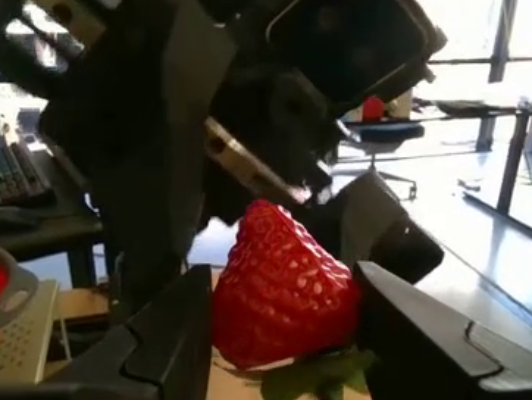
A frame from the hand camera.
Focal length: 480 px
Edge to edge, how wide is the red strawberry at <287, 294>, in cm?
Around 2.7 cm, I'd say.
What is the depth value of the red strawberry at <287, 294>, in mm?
88 mm.
